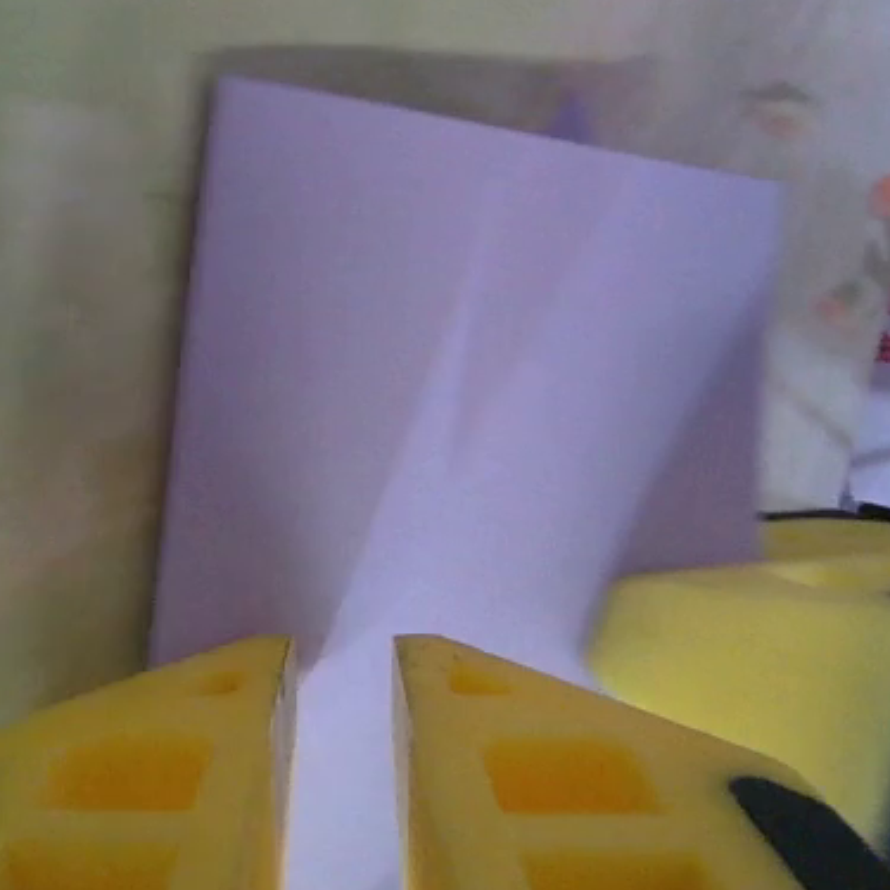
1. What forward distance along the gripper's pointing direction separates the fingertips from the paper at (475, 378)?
About 0.026 meters.
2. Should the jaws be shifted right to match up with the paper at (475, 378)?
Yes.
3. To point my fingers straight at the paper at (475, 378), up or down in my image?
Up.
